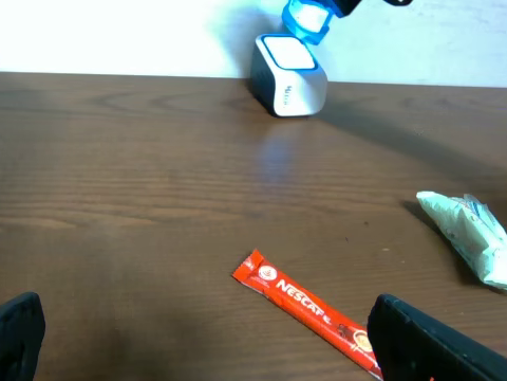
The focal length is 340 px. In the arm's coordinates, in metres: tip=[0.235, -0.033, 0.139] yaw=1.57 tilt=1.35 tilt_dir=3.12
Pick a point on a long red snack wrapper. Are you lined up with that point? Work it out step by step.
Long red snack wrapper: at (259, 275)
Where the gripper would land if lowered straight down: below the picture
Offset right in the picture ≈ 0.061 m
Offset up in the picture ≈ 0.122 m
Picture right, in the arm's axes = (cos(yaw), sin(yaw)) = (cos(1.57), sin(1.57)) = (0.001, 1.000)
Picture up, in the arm's axes = (-sin(yaw), cos(yaw)) = (-1.000, 0.001)
Move = offset right × picture right + offset up × picture up = 0.061 × (0.001, 1.000) + 0.122 × (-1.000, 0.001) = (-0.122, 0.061) m
Target = tip + move = (0.235, -0.033) + (-0.122, 0.061) = (0.113, 0.028) m
Length of the move = √((-0.122)² + 0.061²) = 0.136 m
Lined up (within 0.02 m)? 0.136 ≥ 0.02, so no
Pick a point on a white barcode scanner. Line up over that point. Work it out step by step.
White barcode scanner: at (289, 83)
Where the gripper would land if lowered straight down: below the picture
Offset right in the picture ≈ 0.129 m
Offset up in the picture ≈ 0.421 m
Picture right, in the arm's axes = (cos(yaw), sin(yaw)) = (cos(1.57), sin(1.57)) = (0.001, 1.000)
Picture up, in the arm's axes = (-sin(yaw), cos(yaw)) = (-1.000, 0.001)
Move = offset right × picture right + offset up × picture up = 0.129 × (0.001, 1.000) + 0.421 × (-1.000, 0.001) = (-0.421, 0.129) m
Target = tip + move = (0.235, -0.033) + (-0.421, 0.129) = (-0.186, 0.096) m
Length of the move = √((-0.421)² + 0.129²) = 0.440 m
Already lined up (within 0.02 m)? 0.440 ≥ 0.02, so no
